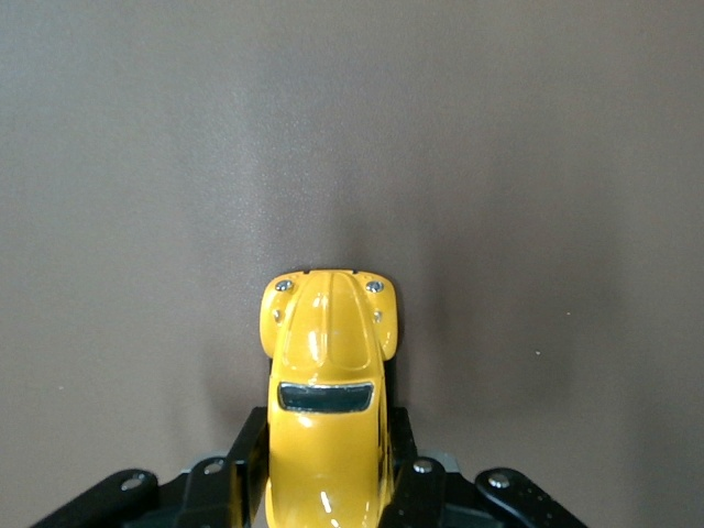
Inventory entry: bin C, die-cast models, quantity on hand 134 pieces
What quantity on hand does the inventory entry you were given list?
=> 134 pieces
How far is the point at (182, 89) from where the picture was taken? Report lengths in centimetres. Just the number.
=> 15.8
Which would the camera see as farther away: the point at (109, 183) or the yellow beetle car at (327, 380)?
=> point at (109, 183)
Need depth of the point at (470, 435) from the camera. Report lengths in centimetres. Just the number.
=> 16.4
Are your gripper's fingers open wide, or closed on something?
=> Closed on something
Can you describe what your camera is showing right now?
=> A shiny yellow toy car with rounded fenders and a dark windshield sits between two black gripper fingers at the bottom of the view. Behind it is a plain grey-brown surface with soft shadows and a few tiny light specks.
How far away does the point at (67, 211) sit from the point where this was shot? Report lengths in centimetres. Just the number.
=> 16.2
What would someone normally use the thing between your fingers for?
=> Playing or display
